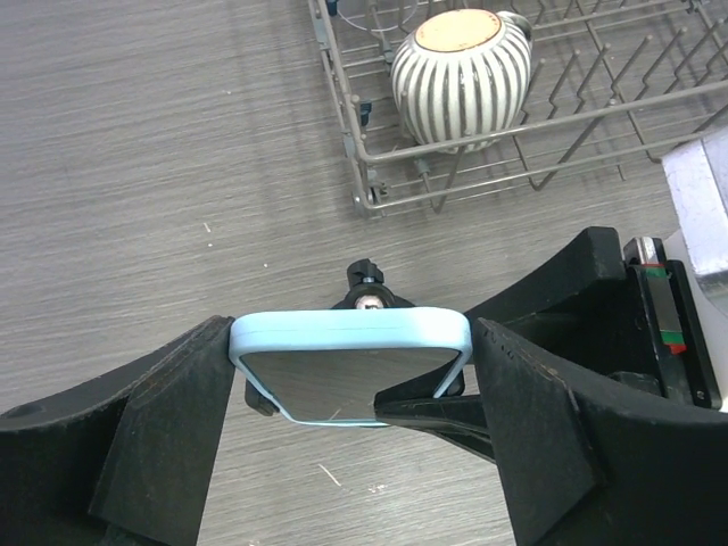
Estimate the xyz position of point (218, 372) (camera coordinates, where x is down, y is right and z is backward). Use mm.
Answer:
(28, -43, -130)

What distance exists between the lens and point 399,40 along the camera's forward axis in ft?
1.42

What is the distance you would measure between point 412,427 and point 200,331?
0.12 metres

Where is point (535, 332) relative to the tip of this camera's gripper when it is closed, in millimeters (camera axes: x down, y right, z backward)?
(6, 74, -36)

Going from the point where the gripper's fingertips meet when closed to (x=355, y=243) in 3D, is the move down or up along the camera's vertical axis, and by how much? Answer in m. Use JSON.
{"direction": "up", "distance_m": 0.047}

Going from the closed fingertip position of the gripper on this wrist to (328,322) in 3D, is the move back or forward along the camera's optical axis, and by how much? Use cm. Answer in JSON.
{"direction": "back", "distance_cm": 2.2}

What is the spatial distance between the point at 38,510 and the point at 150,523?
0.110 ft

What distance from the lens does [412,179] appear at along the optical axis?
16.30 inches

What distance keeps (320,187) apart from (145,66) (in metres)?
0.23

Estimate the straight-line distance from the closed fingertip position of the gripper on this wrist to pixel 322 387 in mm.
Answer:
34

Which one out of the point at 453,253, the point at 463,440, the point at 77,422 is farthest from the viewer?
the point at 453,253

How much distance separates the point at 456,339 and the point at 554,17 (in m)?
0.47

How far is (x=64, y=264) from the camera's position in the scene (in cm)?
40.4

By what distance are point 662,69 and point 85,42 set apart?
0.59 meters

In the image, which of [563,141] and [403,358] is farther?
[563,141]

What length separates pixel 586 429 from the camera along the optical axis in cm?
7.8

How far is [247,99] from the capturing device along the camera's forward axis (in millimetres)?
444

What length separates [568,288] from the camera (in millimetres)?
159

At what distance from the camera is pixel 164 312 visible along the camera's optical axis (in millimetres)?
393

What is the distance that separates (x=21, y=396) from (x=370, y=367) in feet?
1.25

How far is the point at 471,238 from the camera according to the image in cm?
40.7

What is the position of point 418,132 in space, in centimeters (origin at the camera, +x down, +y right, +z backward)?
(-10.9, 4.0, -34.0)

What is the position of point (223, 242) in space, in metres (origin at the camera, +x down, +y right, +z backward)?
(-0.030, -0.129, -0.408)

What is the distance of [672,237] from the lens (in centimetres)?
15.3

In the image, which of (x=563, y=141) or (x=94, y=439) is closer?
(x=94, y=439)

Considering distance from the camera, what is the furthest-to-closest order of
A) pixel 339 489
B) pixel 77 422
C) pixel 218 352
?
1. pixel 339 489
2. pixel 218 352
3. pixel 77 422
